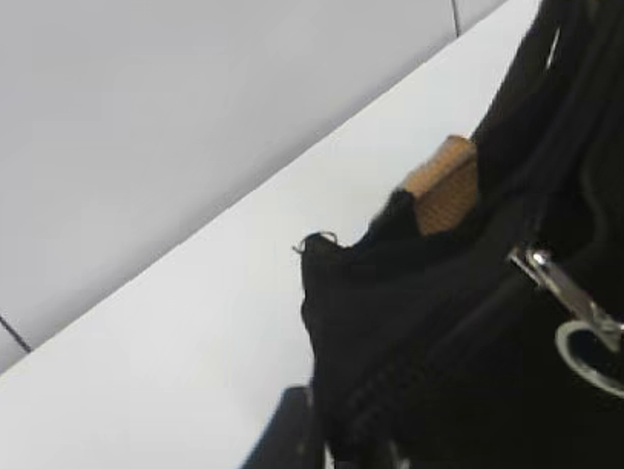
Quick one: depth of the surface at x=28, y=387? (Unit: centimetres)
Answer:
About 45.7 cm
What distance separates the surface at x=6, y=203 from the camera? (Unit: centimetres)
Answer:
About 44.3 cm
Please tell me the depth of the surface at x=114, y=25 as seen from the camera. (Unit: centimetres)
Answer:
About 44.1 cm
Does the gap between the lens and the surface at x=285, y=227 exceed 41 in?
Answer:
No
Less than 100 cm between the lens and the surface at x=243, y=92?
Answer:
Yes
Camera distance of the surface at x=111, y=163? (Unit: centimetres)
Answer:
About 47.7 cm
